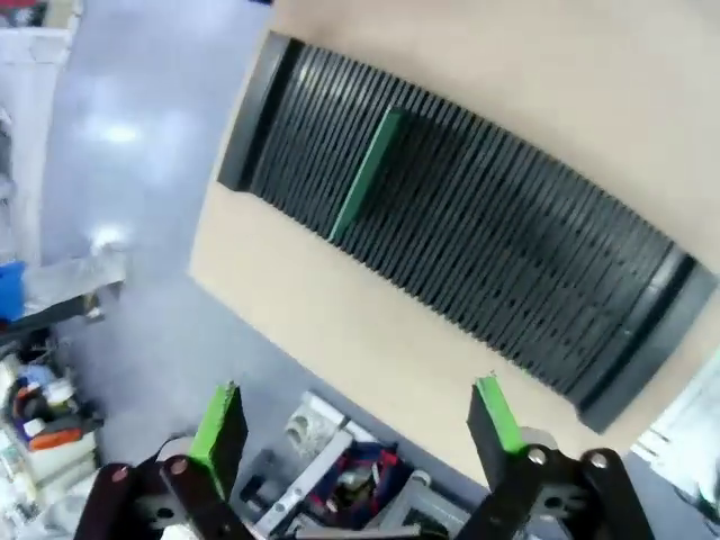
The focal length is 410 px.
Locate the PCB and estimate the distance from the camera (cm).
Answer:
(366, 176), 36.6 cm

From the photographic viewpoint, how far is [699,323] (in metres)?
0.291

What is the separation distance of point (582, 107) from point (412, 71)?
0.537 feet

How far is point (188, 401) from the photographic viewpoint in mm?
2100

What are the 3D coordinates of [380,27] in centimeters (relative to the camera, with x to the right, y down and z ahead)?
(2.2, -25.0, 35.8)

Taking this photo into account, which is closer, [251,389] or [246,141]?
[246,141]

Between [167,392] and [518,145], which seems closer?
[518,145]

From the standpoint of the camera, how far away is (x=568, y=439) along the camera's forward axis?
0.366m

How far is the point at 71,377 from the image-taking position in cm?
285.8

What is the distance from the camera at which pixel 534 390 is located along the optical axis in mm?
365

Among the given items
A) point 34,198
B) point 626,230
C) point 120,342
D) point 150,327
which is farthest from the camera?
point 34,198

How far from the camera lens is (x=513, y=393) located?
1.228 ft

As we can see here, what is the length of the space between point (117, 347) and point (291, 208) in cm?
250.1

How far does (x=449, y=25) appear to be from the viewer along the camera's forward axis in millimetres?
331

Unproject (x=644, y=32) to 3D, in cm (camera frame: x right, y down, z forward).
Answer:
(25.6, -21.9, 25.3)

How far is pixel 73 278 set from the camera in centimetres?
184.1

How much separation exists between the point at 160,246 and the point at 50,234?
5.159ft

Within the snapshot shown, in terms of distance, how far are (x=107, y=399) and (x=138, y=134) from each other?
80.55 inches
